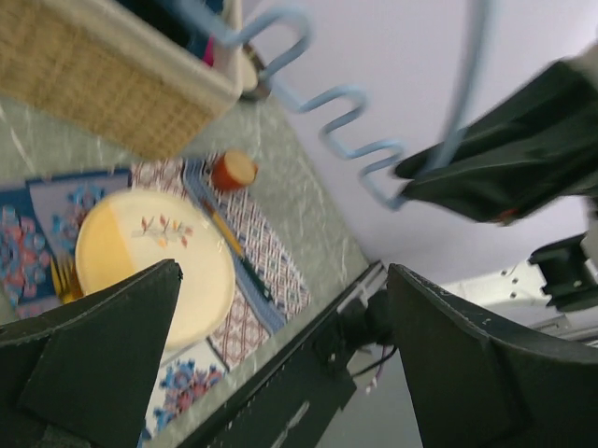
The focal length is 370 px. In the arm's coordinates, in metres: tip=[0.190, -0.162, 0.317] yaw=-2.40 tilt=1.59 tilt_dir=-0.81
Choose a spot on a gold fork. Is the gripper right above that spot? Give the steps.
Gold fork: at (65, 280)
Spot straight below the gripper: (45, 405)
Offset right in the picture ≈ -0.030 m (measured parallel to the ground, though from here the point appears right of the landing spot)
Offset up in the picture ≈ 0.112 m
Picture right, in the arm's axes = (cos(yaw), sin(yaw)) = (cos(-2.40), sin(-2.40)) = (-0.737, -0.675)
Picture up, in the arm's axes = (-sin(yaw), cos(yaw)) = (0.675, -0.737)
Move = offset right · picture right + offset up · picture up = -0.030 · (-0.737, -0.675) + 0.112 · (0.675, -0.737) = (0.098, -0.062) m
Target = tip + move = (0.190, -0.162) + (0.098, -0.062) = (0.288, -0.224) m
Distance to move = √(0.098² + (-0.062)²) = 0.116 m
Lined up (within 0.02 m)? 0.116 ≥ 0.02, so no
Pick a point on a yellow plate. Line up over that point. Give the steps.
Yellow plate: at (135, 229)
Spot straight below the gripper: (45, 405)
Offset right in the picture ≈ 0.014 m
Offset up in the picture ≈ 0.206 m
Picture right, in the arm's axes = (cos(yaw), sin(yaw)) = (cos(-2.40), sin(-2.40)) = (-0.737, -0.675)
Picture up, in the arm's axes = (-sin(yaw), cos(yaw)) = (0.675, -0.737)
Move = offset right · picture right + offset up · picture up = 0.014 · (-0.737, -0.675) + 0.206 · (0.675, -0.737) = (0.129, -0.161) m
Target = tip + move = (0.190, -0.162) + (0.129, -0.161) = (0.319, -0.323) m
Distance to move = √(0.129² + (-0.161)²) = 0.206 m
Lined up already (within 0.02 m)? 0.206 ≥ 0.02, so no
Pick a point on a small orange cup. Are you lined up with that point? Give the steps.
Small orange cup: at (235, 170)
Spot straight below the gripper: (45, 405)
Offset right in the picture ≈ 0.108 m
Offset up in the picture ≈ 0.356 m
Picture right, in the arm's axes = (cos(yaw), sin(yaw)) = (cos(-2.40), sin(-2.40)) = (-0.737, -0.675)
Picture up, in the arm's axes = (-sin(yaw), cos(yaw)) = (0.675, -0.737)
Move = offset right · picture right + offset up · picture up = 0.108 · (-0.737, -0.675) + 0.356 · (0.675, -0.737) = (0.161, -0.335) m
Target = tip + move = (0.190, -0.162) + (0.161, -0.335) = (0.351, -0.497) m
Distance to move = √(0.161² + (-0.335)²) = 0.372 m
Lined up (within 0.02 m)? 0.372 ≥ 0.02, so no
